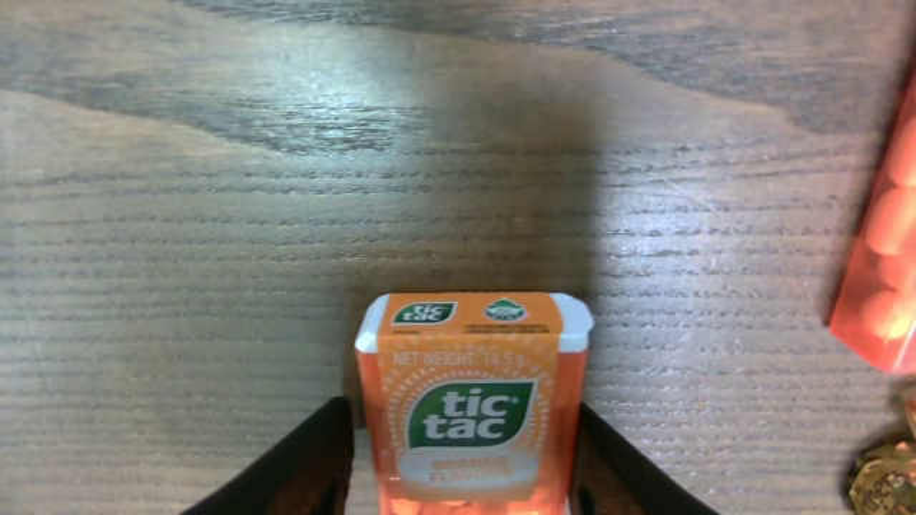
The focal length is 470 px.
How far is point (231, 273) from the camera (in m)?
0.086
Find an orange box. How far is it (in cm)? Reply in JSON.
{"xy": [473, 356], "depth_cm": 7.3}
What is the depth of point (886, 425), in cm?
9.4
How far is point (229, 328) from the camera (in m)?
0.090
